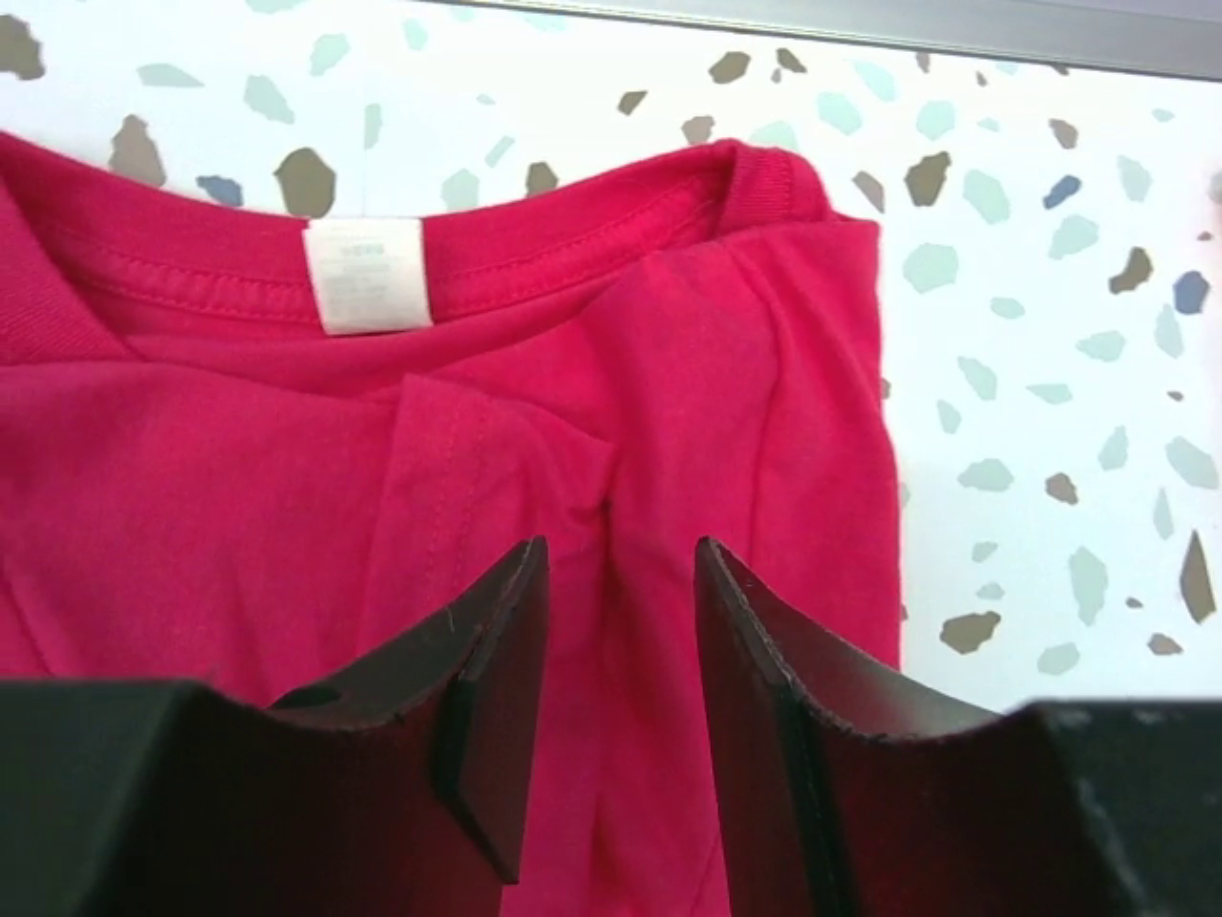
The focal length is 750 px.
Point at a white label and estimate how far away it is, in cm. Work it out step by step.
Location: (367, 262)
Endpoints: (311, 280), (425, 268)
Size in the image = √((425 − 311)² + (280 − 268)²) = 115 px
Physical size ≈ 2.6 cm
Depth = focal length × physical size / size in the image = 750 × 2.6 / 115 = 17.0 cm
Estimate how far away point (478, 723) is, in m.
0.080
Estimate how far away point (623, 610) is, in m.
0.185
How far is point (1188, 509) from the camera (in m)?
0.230
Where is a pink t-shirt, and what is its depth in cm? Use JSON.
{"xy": [243, 495], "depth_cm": 17.4}
